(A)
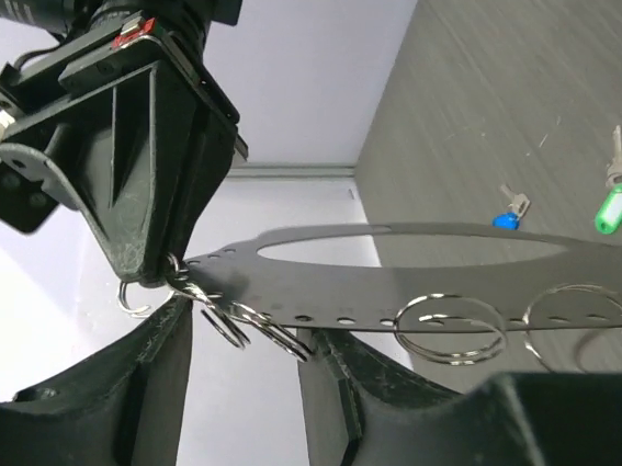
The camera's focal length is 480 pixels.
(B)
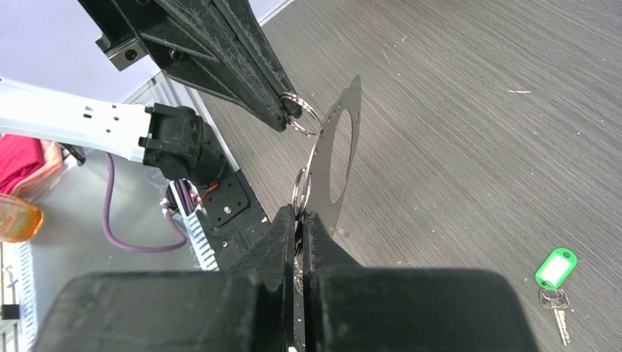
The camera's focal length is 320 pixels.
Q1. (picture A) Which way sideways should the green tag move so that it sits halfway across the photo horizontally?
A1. Left.

